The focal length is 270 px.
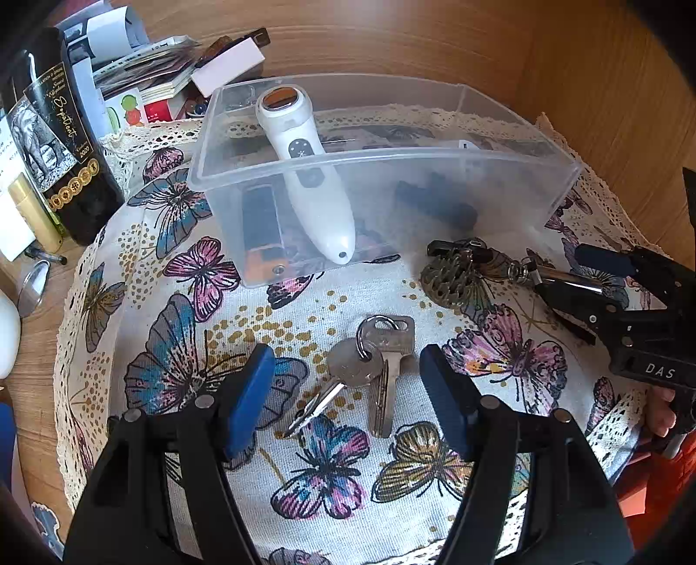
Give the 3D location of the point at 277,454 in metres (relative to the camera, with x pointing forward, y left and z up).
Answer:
(0.093, 0.030, -0.074)

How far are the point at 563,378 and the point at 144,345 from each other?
244mm

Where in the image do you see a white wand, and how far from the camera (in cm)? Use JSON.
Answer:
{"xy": [305, 174], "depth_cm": 8.8}

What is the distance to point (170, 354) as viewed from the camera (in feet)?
0.361

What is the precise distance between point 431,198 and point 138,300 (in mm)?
174

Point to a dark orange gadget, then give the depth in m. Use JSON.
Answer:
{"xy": [263, 230], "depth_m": 0.106}

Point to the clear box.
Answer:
[435,170]

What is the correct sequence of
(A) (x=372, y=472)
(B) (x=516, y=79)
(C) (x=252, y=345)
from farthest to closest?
(B) (x=516, y=79)
(C) (x=252, y=345)
(A) (x=372, y=472)

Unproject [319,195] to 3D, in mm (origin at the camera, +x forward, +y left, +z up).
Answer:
(99, 11, 33)

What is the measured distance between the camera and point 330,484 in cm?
8.8

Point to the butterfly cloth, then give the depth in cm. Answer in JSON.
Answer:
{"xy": [209, 304], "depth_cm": 12.8}

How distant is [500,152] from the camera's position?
0.109 metres

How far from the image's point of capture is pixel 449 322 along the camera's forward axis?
5.37 inches

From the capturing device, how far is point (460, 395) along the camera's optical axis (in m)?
0.076

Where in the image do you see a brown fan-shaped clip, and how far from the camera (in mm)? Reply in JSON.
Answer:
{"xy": [457, 270], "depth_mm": 141}

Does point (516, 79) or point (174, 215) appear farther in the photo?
point (516, 79)

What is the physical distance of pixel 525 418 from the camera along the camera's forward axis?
6.4 cm

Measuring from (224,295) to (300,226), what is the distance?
5.9 centimetres

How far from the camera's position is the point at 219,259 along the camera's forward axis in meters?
0.144

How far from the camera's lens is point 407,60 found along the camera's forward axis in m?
0.272

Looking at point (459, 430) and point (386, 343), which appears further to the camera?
point (386, 343)

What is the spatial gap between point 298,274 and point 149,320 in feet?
0.298
